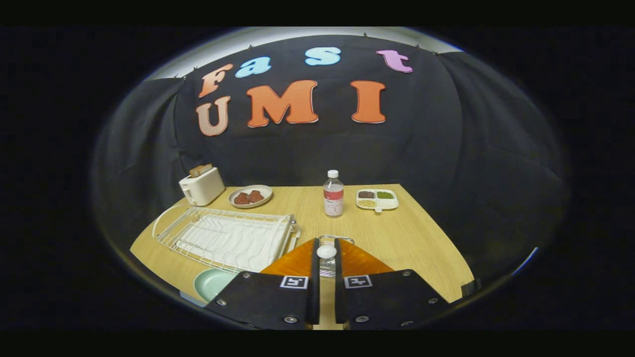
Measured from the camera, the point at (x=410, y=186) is 71.4 cm away.
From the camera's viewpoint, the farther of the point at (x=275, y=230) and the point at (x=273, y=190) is the point at (x=273, y=190).
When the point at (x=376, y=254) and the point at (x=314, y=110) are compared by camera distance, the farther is the point at (x=314, y=110).
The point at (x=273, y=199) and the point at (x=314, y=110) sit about 45.5 cm from each other.
